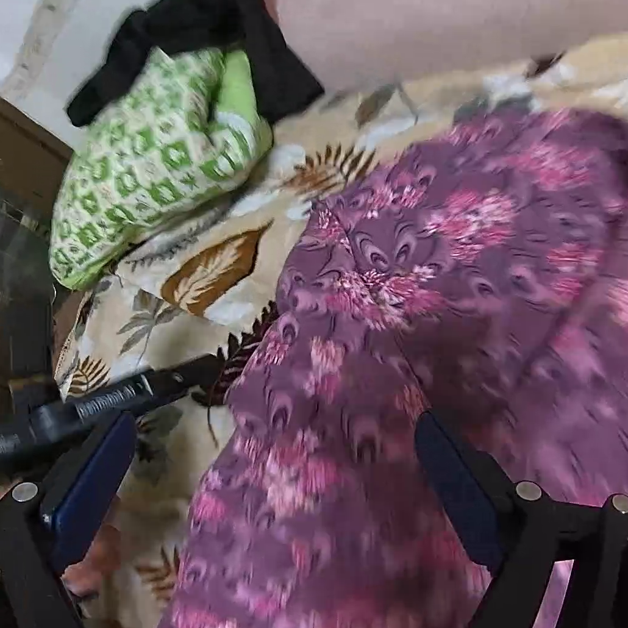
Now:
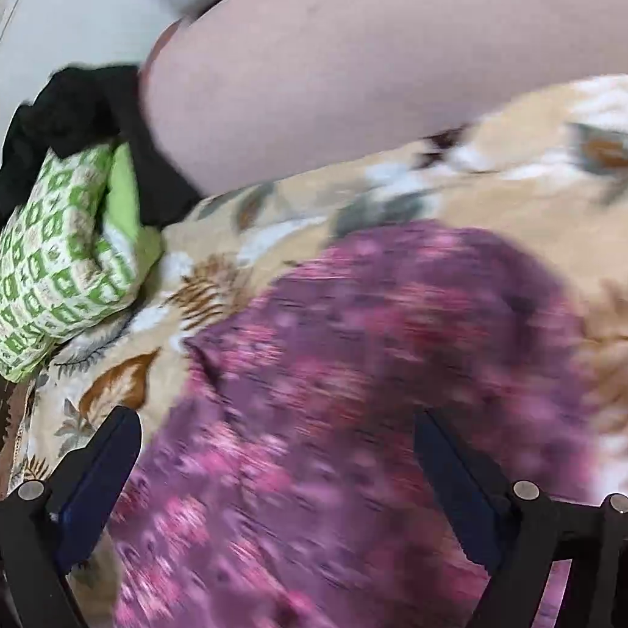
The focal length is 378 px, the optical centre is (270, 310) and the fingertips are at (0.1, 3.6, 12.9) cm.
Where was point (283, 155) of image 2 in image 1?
[408, 62]
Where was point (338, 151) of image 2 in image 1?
[458, 60]
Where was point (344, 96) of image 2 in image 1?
[468, 17]
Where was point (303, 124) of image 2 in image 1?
[429, 38]
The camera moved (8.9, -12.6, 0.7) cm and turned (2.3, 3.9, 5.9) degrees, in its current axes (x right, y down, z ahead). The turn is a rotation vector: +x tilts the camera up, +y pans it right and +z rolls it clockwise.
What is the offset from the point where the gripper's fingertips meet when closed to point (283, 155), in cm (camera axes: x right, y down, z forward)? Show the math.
Same point in image 1: (408, 62)
Lens distortion: too large to triangulate
Depth by eye ≈ 32.7 cm
Right of the camera ≈ 1.3 cm
Down from the camera ≈ -14.3 cm
Offset = (right, down, depth) - fingertips = (1.3, -14.3, 32.7) - (0.1, 3.6, 12.9) = (1.2, -17.9, 19.8) cm
Between the fingers? no
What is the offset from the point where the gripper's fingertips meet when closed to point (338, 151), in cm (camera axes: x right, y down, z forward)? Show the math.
Same point in image 1: (458, 60)
Lens distortion: too large to triangulate
Depth by eye ≈ 30.4 cm
Right of the camera ≈ 5.9 cm
Down from the camera ≈ -13.8 cm
Offset = (right, down, depth) - fingertips = (5.9, -13.8, 30.4) - (0.1, 3.6, 12.9) = (5.8, -17.4, 17.5) cm
Between the fingers? no
